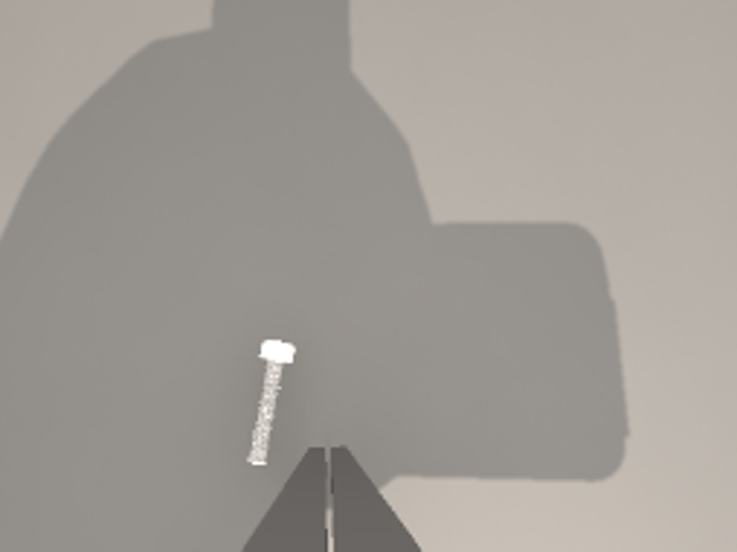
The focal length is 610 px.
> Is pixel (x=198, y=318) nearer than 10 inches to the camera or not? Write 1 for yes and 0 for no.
1
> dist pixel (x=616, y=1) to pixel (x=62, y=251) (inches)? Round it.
6 inches
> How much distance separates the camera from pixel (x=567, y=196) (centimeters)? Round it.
14 centimeters
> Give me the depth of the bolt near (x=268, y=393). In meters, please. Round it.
0.13 meters
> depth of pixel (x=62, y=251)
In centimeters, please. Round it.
14 centimeters
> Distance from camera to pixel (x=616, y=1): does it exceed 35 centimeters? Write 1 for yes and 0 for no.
0
